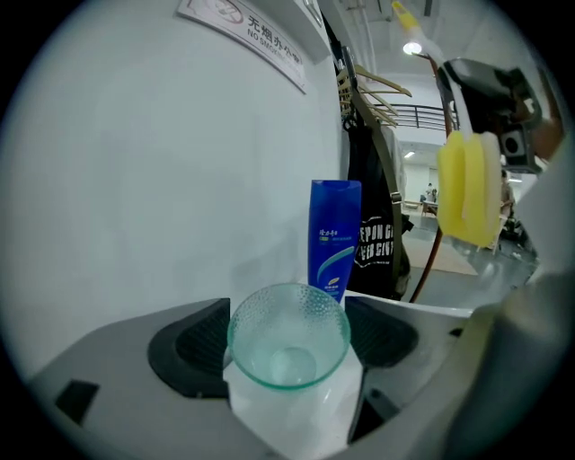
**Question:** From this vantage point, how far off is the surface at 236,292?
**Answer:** 5.3 in

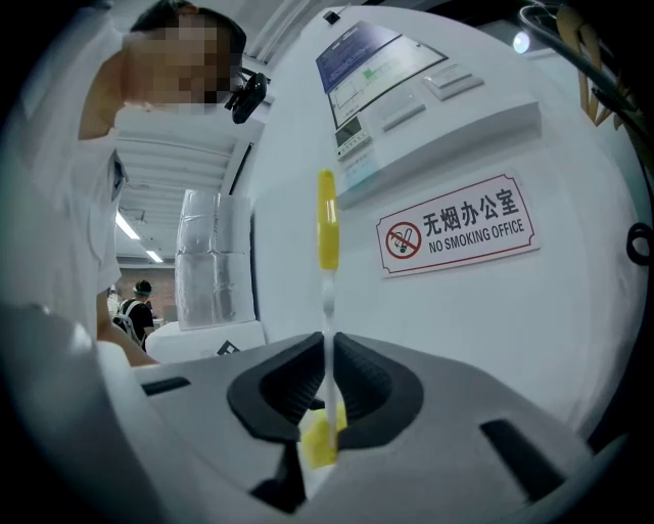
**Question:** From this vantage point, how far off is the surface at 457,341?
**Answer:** 6.9 in

